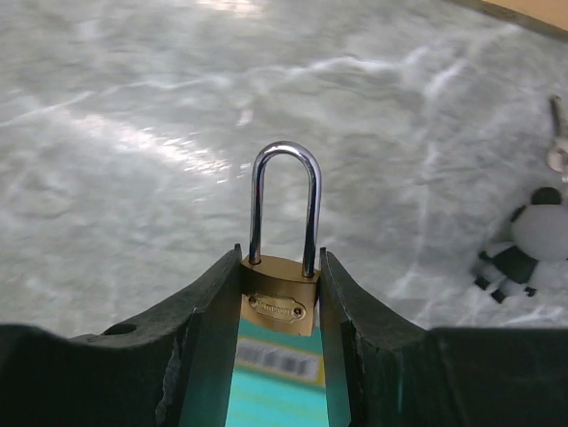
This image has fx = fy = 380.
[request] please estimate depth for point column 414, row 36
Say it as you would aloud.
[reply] sixteen centimetres
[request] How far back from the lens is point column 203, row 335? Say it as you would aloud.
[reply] nine centimetres
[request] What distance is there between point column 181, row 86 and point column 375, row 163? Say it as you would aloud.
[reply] ten centimetres
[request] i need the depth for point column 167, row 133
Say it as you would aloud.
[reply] twenty centimetres
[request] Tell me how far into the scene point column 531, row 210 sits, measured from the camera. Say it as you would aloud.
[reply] seventeen centimetres
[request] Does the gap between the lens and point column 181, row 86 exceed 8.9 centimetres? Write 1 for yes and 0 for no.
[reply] 1
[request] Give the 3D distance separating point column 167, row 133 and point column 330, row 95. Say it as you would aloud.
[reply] nine centimetres
